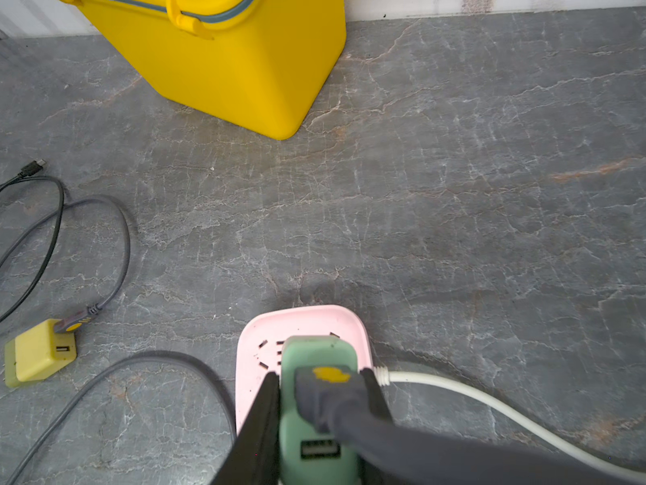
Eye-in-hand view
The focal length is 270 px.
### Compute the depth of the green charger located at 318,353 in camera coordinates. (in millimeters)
Roughly 84 mm.

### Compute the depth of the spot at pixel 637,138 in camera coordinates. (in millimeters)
Roughly 221 mm.

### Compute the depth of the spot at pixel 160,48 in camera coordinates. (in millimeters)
Roughly 221 mm.

